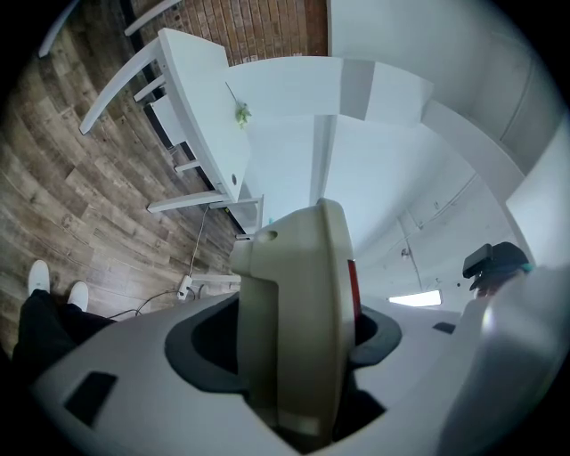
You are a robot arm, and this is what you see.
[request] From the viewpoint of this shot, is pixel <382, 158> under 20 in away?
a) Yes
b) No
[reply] b
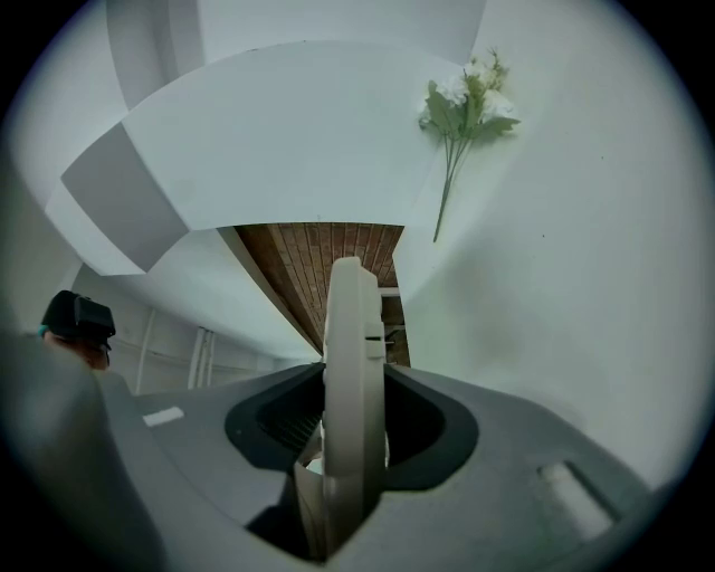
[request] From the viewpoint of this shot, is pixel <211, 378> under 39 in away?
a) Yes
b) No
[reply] b
